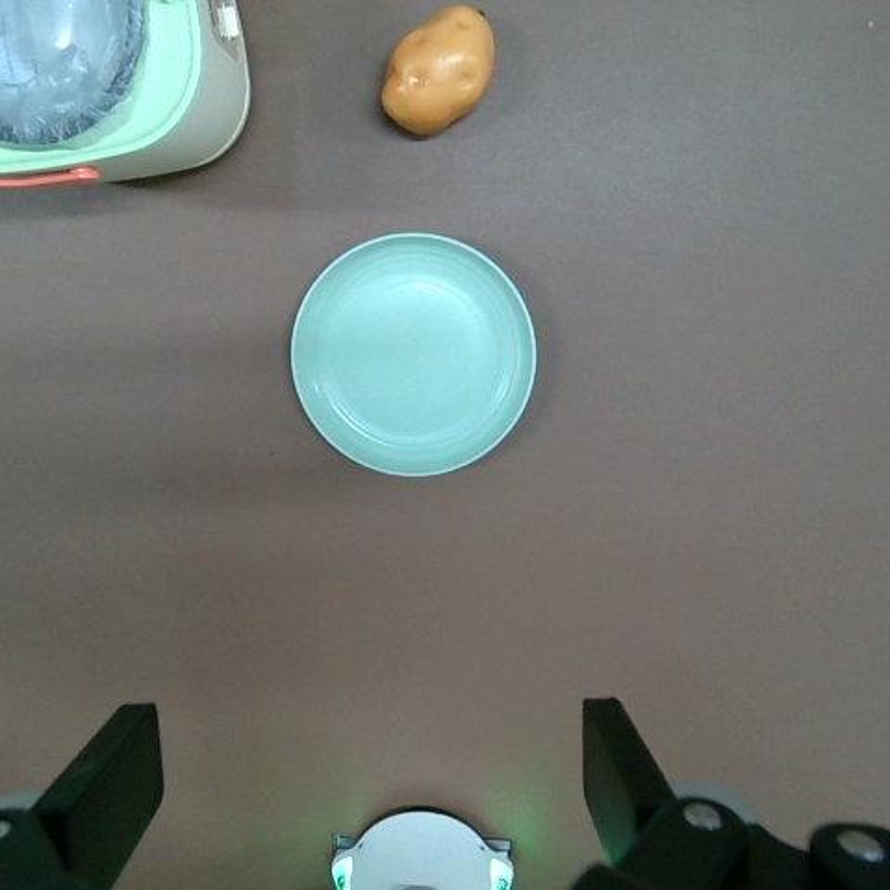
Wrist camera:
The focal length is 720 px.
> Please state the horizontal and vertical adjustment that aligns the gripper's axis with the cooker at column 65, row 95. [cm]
Left: 19.0 centimeters; up: 21.6 centimeters.
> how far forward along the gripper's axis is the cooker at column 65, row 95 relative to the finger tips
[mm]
266 millimeters.
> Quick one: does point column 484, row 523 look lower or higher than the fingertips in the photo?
Higher.
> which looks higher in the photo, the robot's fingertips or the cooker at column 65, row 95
The cooker at column 65, row 95.
